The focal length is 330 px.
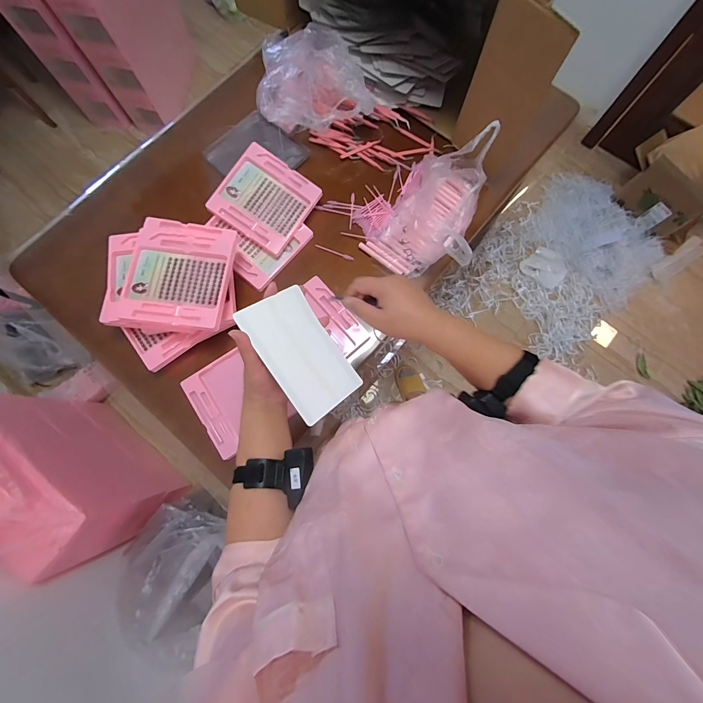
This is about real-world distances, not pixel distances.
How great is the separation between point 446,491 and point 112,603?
1.24 m

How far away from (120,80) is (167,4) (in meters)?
0.43

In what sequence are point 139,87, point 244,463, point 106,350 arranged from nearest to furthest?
point 244,463
point 106,350
point 139,87

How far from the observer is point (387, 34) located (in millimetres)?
825

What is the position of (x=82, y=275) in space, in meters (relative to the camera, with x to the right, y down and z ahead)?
(-0.670, -0.188, 0.814)

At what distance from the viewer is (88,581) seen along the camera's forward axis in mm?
948

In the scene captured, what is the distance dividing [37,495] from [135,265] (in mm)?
680

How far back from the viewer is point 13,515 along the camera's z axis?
808mm

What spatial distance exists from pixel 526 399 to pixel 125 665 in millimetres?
1207

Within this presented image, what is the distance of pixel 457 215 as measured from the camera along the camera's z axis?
759 mm

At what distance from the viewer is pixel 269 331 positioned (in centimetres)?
43.5

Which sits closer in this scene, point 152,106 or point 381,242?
point 381,242

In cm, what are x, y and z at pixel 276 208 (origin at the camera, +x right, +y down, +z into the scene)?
(-17.5, -33.4, 76.5)

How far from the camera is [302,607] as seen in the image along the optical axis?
0.767 feet

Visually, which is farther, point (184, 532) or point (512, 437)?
point (184, 532)

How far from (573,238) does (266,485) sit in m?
1.92

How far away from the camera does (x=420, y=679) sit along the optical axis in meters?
0.18

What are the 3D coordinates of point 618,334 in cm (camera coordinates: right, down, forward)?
(129.6, -8.3, 158.3)

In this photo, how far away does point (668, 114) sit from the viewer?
1588 mm

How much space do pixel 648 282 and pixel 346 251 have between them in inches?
68.44

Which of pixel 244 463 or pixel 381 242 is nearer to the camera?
pixel 244 463

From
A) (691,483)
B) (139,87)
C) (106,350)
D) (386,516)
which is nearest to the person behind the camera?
(691,483)

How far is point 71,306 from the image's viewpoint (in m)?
0.81
